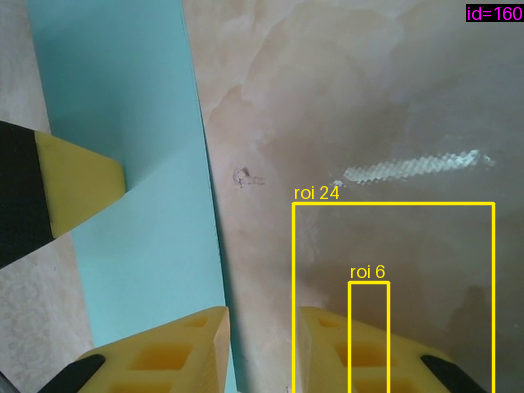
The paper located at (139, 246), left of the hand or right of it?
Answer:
Left
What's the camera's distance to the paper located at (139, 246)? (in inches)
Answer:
6.5 inches
